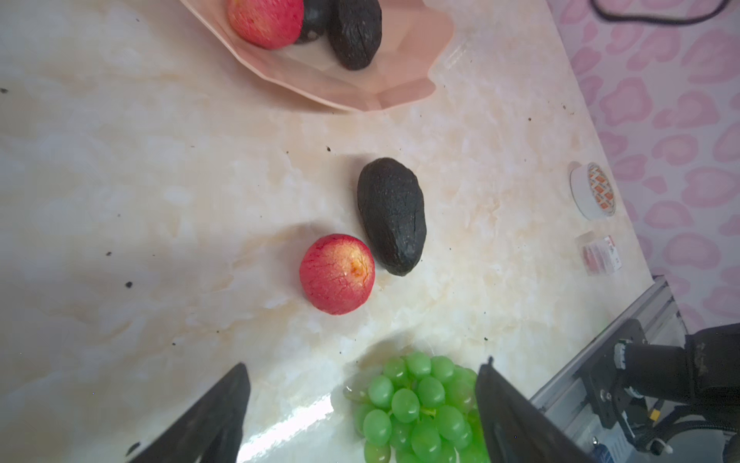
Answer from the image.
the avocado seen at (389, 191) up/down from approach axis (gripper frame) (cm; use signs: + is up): 2.4
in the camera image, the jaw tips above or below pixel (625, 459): above
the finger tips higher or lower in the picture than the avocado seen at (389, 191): lower
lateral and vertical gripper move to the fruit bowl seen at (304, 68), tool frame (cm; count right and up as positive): [-4.7, 10.5]
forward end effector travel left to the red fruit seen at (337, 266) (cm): 7.6
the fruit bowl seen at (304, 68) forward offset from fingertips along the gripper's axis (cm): 20.9
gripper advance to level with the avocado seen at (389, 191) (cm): 12.9
